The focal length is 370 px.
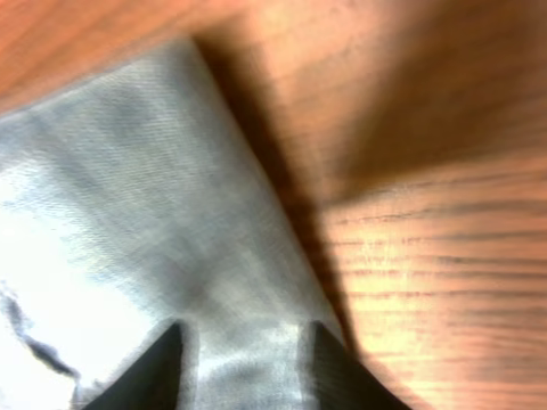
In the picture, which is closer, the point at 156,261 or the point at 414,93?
the point at 414,93

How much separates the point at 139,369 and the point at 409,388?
0.118 metres

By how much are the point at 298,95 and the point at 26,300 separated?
178 millimetres

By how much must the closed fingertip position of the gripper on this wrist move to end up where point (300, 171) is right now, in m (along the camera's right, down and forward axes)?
(0.015, -0.045, 0.018)

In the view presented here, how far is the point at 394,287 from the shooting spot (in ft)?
0.406

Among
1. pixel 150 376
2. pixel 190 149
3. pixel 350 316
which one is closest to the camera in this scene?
pixel 150 376

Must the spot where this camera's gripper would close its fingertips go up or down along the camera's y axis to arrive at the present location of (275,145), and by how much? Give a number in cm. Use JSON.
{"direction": "up", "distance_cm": 5.2}

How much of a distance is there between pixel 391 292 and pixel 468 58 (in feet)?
0.240

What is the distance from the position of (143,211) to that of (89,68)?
50mm

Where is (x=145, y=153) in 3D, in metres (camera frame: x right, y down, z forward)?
(-0.042, -0.017, 0.118)

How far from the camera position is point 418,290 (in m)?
0.122

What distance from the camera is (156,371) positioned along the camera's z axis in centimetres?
6.9

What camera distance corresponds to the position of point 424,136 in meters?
0.098

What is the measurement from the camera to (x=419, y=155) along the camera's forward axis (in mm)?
101

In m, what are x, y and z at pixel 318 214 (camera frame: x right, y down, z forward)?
(0.014, 0.003, 0.118)

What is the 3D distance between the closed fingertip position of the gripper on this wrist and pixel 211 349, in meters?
0.069

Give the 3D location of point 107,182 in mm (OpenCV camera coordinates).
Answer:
(-59, -8, 127)

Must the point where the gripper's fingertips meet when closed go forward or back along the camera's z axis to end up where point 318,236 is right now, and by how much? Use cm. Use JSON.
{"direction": "forward", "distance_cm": 2.7}

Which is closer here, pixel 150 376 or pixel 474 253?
pixel 150 376

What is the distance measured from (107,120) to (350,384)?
104mm

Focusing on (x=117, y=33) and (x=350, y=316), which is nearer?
(x=117, y=33)

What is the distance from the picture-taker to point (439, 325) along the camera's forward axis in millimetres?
126

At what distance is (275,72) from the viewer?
0.100 metres

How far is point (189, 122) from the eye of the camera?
0.109 meters

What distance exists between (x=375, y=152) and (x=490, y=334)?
0.072 m

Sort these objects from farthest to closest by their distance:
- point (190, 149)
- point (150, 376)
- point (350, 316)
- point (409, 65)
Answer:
point (350, 316) → point (190, 149) → point (409, 65) → point (150, 376)

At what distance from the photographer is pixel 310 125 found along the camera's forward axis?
0.105 metres
